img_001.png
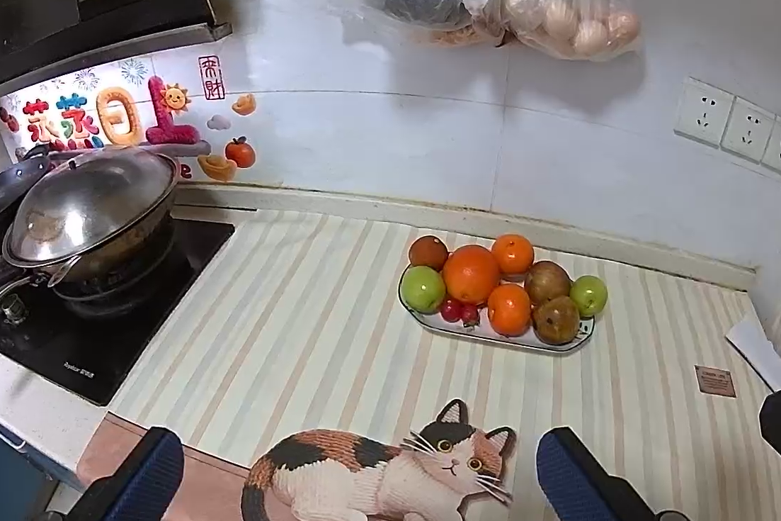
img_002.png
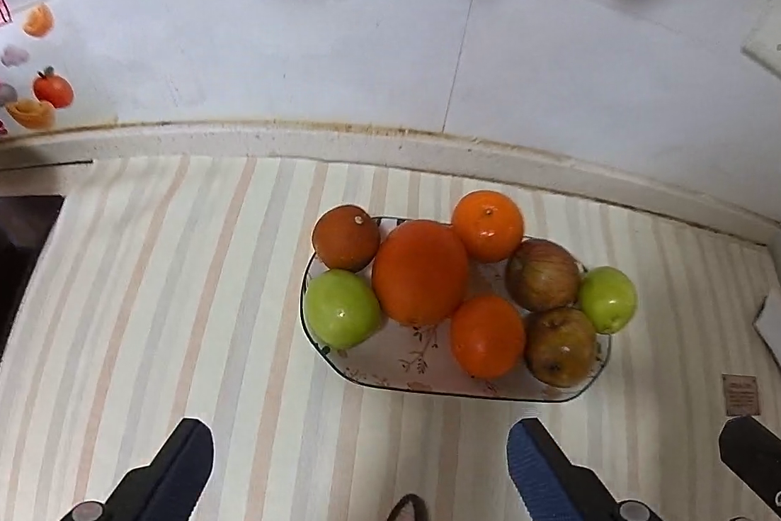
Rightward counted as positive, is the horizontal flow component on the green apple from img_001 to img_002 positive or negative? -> Positive
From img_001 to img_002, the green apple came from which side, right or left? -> Left
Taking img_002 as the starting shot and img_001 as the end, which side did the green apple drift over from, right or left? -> Right
